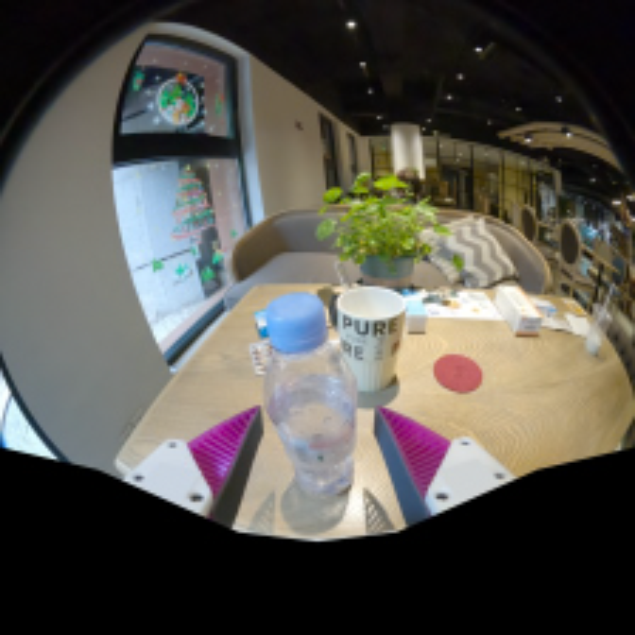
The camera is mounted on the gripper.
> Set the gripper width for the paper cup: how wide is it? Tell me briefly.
Width-wise, the paper cup comes in at 3 in.
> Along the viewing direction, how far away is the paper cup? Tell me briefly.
Relative to the camera, the paper cup sits at a depth of 12 in.
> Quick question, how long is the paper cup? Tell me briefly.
The maximum extent of the paper cup is roughly 6 in.
